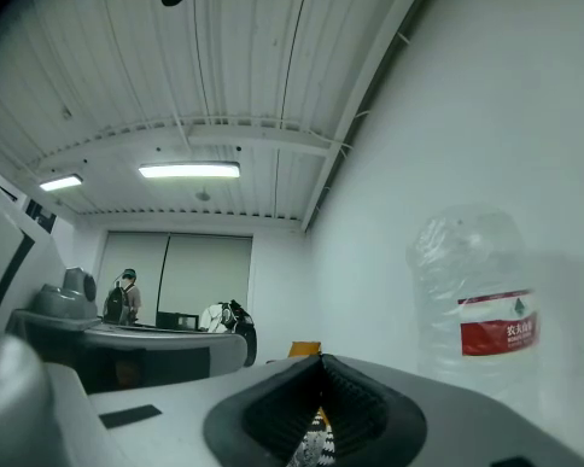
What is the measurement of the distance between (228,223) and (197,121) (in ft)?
6.388

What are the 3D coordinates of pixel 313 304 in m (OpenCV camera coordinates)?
(0.305, 1.088, 2.645)

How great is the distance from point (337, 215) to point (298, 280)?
152.4cm

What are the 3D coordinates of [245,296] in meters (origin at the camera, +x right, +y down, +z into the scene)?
(-0.829, 1.061, 3.058)

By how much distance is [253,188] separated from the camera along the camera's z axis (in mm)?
2748

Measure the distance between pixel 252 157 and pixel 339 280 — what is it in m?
1.732

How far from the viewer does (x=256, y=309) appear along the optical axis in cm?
282.6

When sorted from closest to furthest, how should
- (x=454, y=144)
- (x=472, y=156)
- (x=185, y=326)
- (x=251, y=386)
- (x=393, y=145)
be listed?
(x=251, y=386) → (x=472, y=156) → (x=454, y=144) → (x=393, y=145) → (x=185, y=326)

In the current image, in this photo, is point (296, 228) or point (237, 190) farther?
point (296, 228)

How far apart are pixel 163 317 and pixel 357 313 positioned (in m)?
2.839

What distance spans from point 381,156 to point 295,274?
2.391 m

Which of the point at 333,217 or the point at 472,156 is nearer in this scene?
the point at 472,156

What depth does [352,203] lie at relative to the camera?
1548 mm

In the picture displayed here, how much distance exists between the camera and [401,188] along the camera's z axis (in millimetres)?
866

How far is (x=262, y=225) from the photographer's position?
11.302 ft

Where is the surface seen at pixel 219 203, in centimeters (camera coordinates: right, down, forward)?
(-123.9, -52.7, 313.4)

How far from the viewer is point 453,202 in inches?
20.43

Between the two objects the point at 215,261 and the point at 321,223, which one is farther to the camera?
the point at 215,261

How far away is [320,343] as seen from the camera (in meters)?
1.994

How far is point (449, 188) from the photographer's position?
0.541m

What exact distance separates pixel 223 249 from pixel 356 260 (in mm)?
2705

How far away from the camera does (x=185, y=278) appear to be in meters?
3.124

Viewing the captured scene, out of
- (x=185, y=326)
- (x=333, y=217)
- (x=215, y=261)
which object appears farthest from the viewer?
(x=215, y=261)
